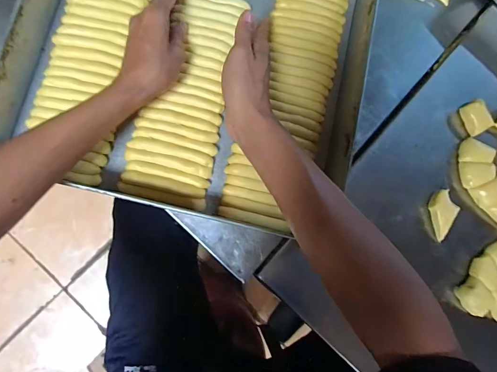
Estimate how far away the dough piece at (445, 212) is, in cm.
44.2
